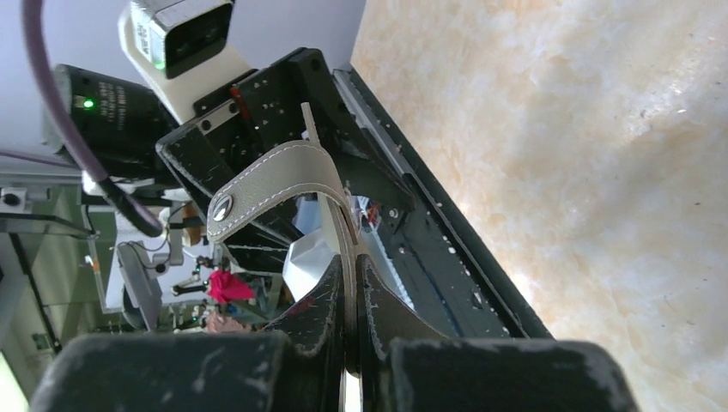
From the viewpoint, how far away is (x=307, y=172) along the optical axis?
14.1 cm

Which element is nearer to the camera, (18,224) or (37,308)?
(18,224)

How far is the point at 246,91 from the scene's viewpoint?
217 mm

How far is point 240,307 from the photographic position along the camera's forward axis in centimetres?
385.6

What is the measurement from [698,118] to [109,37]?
76.5cm

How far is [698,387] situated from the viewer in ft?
0.741

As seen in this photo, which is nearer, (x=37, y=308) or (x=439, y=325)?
(x=439, y=325)

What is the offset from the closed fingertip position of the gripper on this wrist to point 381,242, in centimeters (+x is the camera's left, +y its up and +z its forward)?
(-3.1, -3.2, 42.8)

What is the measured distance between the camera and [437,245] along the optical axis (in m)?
0.460

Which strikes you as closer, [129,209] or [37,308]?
[129,209]

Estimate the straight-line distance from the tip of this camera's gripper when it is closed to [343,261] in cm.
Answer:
2.1

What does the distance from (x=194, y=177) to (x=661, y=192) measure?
28.9 centimetres

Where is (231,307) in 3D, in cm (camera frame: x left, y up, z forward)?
(131.5, -98.0, 365.7)

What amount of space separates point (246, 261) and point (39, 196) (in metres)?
0.737

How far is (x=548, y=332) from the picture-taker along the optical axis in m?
0.322

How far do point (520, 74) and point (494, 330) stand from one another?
0.253 metres

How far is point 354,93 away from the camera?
684 mm

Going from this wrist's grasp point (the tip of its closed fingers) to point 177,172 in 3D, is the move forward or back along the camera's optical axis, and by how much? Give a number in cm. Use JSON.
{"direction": "forward", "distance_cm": 4.3}

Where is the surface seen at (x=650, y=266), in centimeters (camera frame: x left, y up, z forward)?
(-19.4, -3.9, 24.9)

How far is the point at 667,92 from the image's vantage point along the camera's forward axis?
0.240m

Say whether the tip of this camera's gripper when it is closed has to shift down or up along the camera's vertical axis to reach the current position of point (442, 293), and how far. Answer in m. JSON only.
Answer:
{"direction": "down", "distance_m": 0.082}

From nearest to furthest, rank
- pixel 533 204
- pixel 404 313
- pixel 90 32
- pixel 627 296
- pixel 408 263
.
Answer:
pixel 404 313
pixel 627 296
pixel 533 204
pixel 408 263
pixel 90 32

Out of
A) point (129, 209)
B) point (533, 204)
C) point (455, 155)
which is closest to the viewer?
point (129, 209)

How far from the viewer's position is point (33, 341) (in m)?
4.081

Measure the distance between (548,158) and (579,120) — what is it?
39 millimetres

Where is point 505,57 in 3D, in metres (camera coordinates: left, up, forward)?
(-0.139, 0.148, 0.364)

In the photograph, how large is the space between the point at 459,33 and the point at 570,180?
8.85 inches
